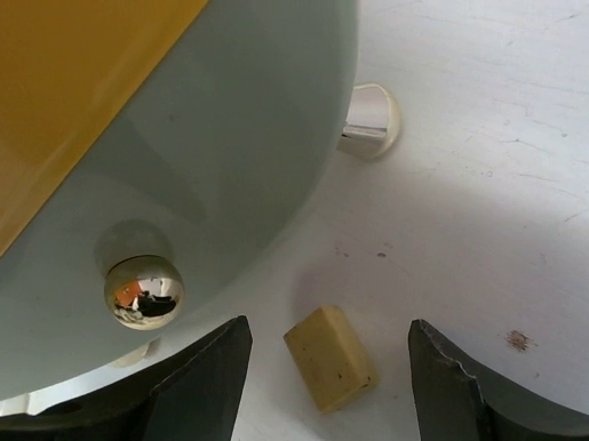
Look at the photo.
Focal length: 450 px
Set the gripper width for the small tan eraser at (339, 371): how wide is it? roughly 2.4 cm
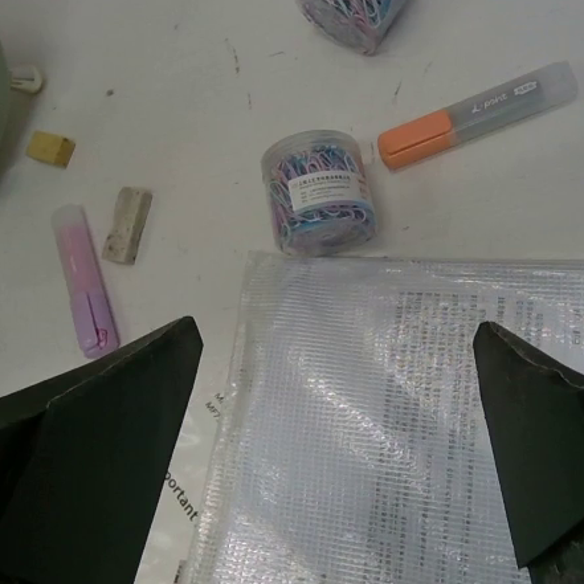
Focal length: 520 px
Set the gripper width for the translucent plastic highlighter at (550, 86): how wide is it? roughly 2.3 cm
